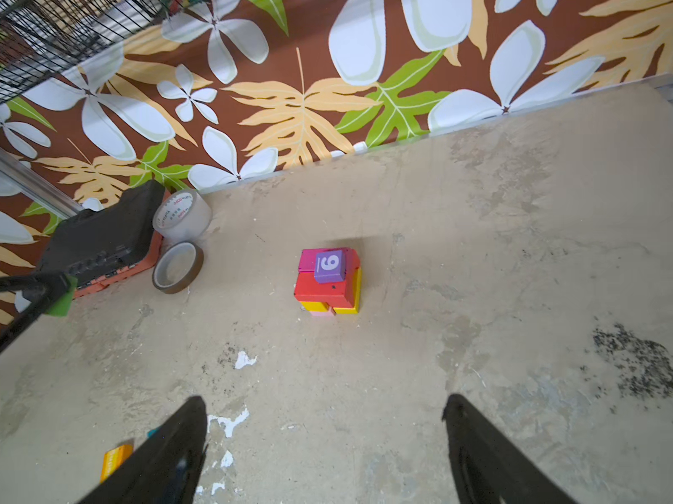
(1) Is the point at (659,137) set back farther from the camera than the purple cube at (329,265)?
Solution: yes
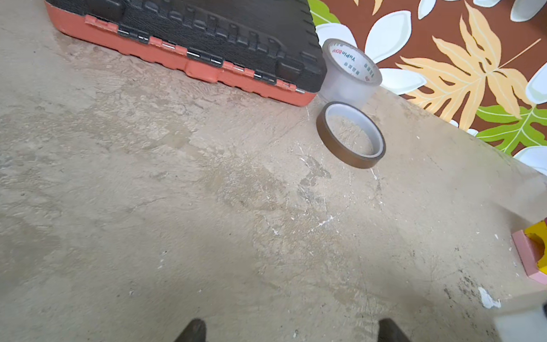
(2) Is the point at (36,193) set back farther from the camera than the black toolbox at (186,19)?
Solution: no
